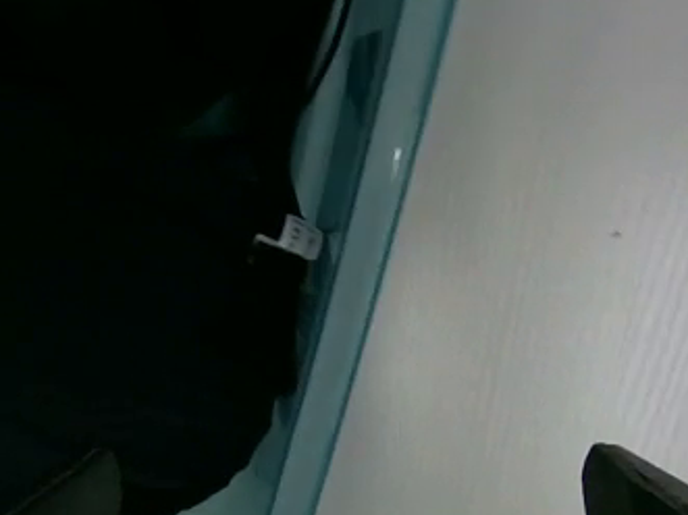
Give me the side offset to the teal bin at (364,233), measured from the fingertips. Right: 0.4 centimeters
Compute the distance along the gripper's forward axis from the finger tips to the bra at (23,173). Around 13.1 centimeters
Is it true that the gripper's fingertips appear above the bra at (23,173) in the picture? No
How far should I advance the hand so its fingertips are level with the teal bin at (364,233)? Around 9.3 centimeters
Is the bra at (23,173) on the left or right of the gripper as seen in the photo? Left
